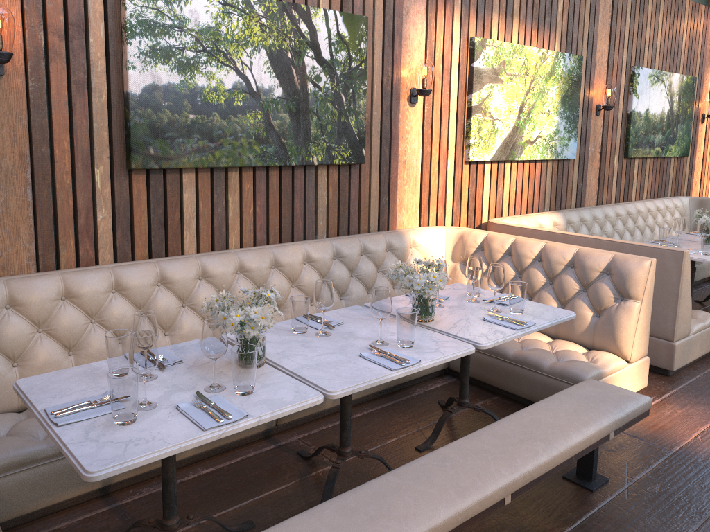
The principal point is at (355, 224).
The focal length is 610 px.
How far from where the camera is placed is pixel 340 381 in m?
2.22

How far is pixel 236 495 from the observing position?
2.65m

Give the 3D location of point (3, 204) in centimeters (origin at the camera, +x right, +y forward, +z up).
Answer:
(-168, 294, 10)

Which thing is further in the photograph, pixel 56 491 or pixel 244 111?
pixel 244 111

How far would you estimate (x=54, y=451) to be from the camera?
97.0 inches

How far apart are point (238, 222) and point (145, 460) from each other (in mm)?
2186

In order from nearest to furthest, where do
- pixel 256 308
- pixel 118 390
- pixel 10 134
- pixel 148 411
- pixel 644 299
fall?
1. pixel 118 390
2. pixel 148 411
3. pixel 256 308
4. pixel 10 134
5. pixel 644 299

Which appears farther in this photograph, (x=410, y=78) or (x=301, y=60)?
(x=410, y=78)

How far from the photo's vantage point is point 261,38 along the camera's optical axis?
3639 millimetres

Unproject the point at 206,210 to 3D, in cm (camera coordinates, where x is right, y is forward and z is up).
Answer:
(-88, 361, 9)

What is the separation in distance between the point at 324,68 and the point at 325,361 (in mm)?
2197

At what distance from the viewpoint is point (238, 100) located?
3.59 metres

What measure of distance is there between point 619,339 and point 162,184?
9.11 feet

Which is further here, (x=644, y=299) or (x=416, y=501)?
(x=644, y=299)

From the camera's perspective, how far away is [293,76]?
381 cm

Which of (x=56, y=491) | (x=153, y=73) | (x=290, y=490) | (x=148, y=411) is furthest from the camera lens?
(x=153, y=73)

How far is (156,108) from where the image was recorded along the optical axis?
129 inches

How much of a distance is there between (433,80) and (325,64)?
111 centimetres

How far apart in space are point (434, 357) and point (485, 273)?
2.03 metres

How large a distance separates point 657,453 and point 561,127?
3.49 metres

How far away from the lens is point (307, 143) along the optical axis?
3.95m

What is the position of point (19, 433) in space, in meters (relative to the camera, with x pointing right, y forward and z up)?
(-1.39, 2.54, -0.87)

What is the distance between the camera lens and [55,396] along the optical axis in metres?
2.05
